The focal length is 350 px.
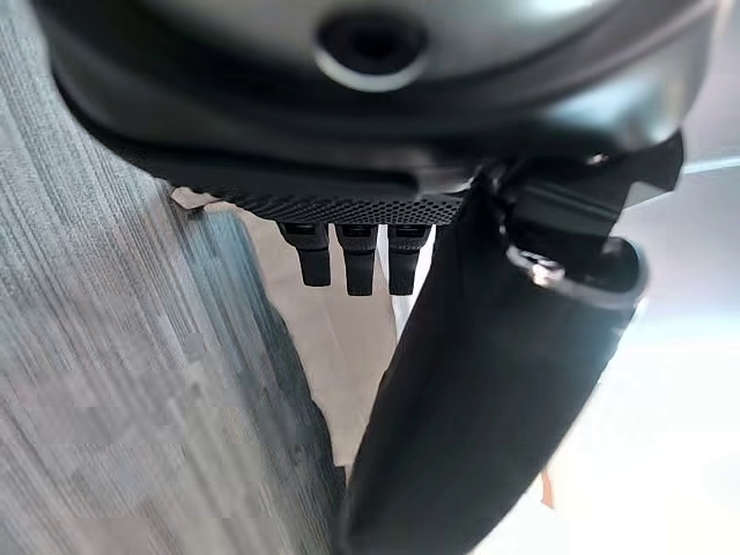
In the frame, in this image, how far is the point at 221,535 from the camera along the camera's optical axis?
2.796 feet

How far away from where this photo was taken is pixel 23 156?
0.55m

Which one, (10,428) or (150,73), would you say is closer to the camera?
(150,73)

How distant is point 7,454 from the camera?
1.645 ft

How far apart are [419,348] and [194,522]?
986 millimetres

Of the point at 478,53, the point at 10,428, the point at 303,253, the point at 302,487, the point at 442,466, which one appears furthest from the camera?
the point at 302,487

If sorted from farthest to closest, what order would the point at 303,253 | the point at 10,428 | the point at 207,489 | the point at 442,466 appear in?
the point at 207,489 → the point at 10,428 → the point at 303,253 → the point at 442,466

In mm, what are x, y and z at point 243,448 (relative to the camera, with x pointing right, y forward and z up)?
(-383, 940, -420)

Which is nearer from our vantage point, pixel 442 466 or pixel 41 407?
pixel 442 466

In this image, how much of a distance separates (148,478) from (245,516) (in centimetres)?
32.9

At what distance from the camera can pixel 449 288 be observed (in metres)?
0.06

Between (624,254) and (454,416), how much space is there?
0.141 feet

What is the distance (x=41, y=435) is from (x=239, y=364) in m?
0.43

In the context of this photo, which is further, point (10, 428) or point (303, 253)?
point (10, 428)

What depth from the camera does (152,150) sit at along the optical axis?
61 millimetres

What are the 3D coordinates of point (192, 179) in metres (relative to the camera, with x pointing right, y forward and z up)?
(-0.037, 0.067, 0.021)

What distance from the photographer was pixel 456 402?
6.5cm

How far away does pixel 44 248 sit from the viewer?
1.871 ft

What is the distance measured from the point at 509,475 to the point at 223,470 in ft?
3.29

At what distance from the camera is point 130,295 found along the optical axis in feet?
2.30

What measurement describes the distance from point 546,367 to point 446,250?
2.7 centimetres

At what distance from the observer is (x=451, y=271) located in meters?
0.07

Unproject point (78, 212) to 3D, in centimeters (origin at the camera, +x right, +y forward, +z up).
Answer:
(-54.8, 62.1, 14.1)
